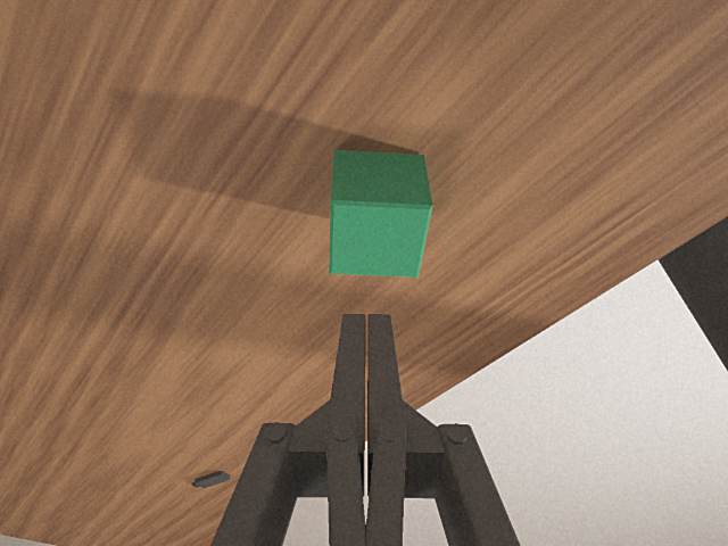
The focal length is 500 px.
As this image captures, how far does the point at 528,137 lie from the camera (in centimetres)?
23.6

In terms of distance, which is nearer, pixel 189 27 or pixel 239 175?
pixel 189 27

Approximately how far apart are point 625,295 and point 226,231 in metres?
1.508

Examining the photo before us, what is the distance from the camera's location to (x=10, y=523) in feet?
1.861

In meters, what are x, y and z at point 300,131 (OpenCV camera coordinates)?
(-0.029, -0.066, 0.233)

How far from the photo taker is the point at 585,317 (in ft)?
5.195

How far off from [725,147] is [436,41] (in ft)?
0.495

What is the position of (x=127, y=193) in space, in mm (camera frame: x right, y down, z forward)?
(-120, -40, 257)

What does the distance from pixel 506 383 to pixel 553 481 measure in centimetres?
92.1

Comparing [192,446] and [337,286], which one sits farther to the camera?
[192,446]

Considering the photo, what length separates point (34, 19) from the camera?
7.83 inches

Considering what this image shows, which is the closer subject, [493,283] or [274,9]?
[274,9]

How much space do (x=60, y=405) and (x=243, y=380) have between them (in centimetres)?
15.3

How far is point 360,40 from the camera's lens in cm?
20.5

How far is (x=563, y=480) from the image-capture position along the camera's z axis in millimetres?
2412

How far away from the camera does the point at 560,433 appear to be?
2097 mm

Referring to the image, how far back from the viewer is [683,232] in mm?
277
